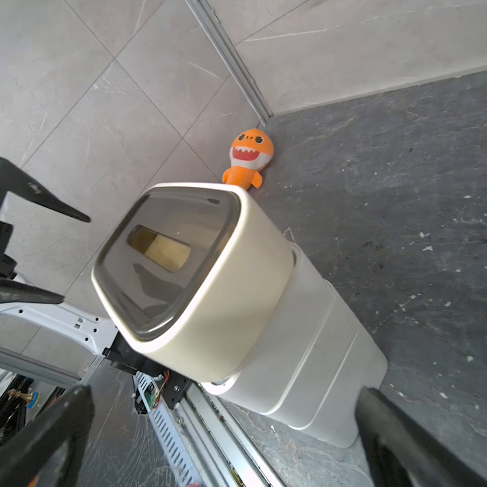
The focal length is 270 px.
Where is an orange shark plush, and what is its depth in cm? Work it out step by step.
Pixel: (251, 151)
Edge pixels: (229, 151), (265, 165)
Apparent size = √((265 − 229)² + (165 − 151)²) = 39 px
Actual size ≈ 10.5 cm
Depth = focal length × actual size / apparent size = 270 × 10.5 / 39 = 72.7 cm
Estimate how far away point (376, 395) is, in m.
0.092
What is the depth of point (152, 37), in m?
0.735
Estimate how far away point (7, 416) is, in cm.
103.3
